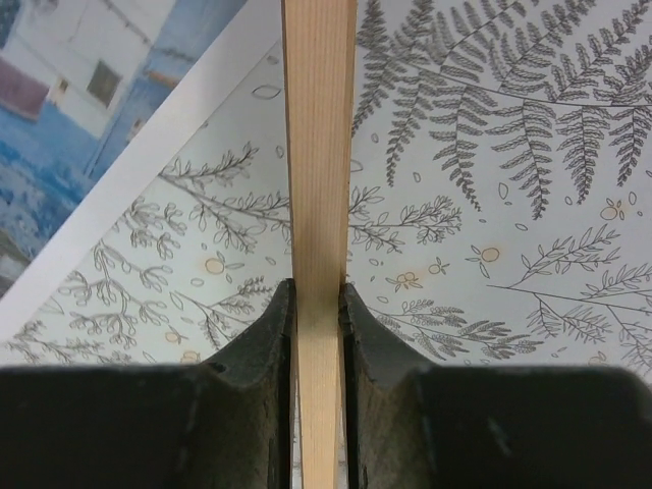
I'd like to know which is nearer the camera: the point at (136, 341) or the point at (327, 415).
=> point at (327, 415)
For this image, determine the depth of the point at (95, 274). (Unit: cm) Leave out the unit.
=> 19.6
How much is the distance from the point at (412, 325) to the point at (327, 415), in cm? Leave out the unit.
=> 6.6
